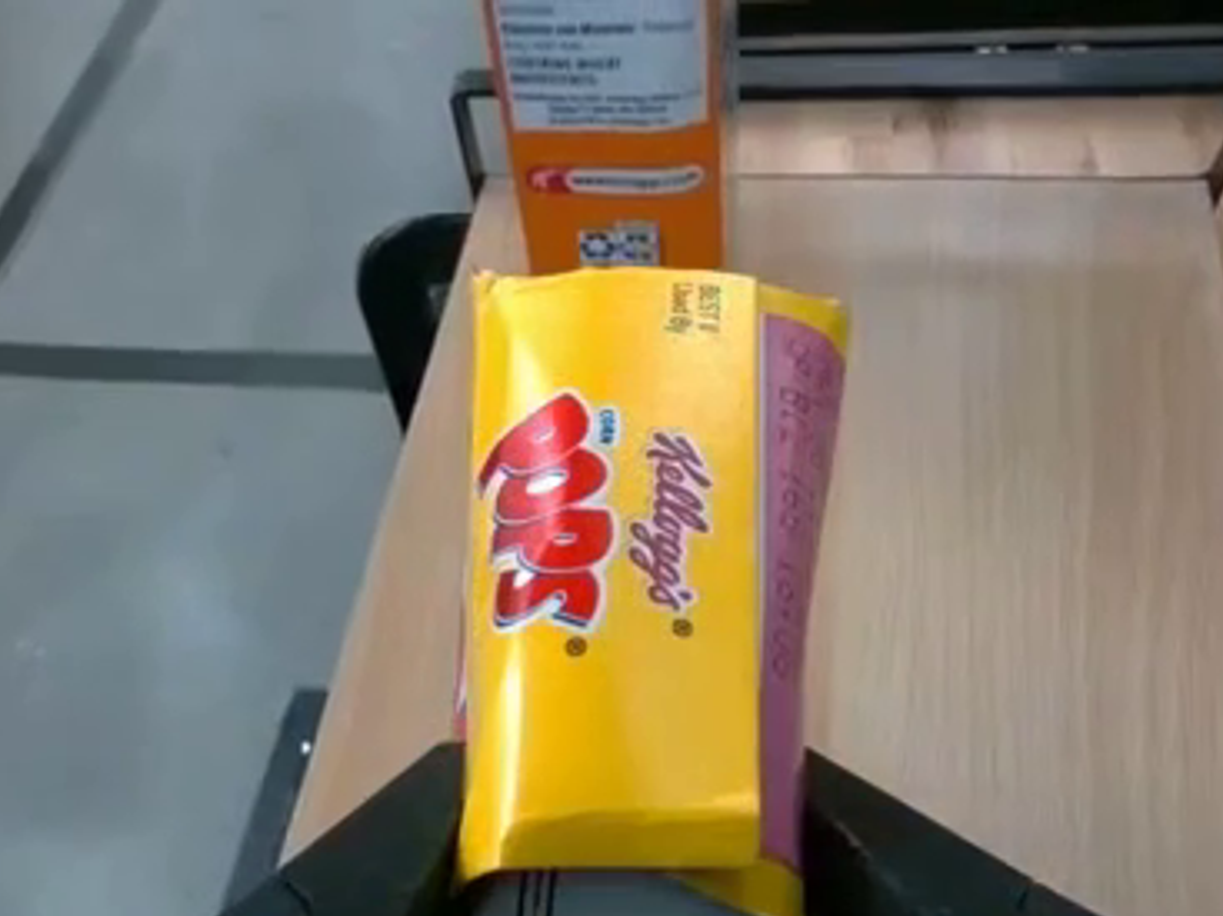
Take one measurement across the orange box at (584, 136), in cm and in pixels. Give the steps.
True size ≈ 4.1 cm
Edges: (508, 136), (724, 136)
Size in the image = 724 − 508 = 216 px
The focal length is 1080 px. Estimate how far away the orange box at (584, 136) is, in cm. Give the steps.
Depth = focal length × true size / size in the image = 1080 × 4.1 / 216 = 20.5 cm
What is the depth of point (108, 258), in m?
1.935
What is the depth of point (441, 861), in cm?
8.1
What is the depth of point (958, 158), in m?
0.509
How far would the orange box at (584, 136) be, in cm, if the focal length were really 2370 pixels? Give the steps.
Depth = focal length × true size / size in the image = 2370 × 4.1 / 216 = 45.0 cm
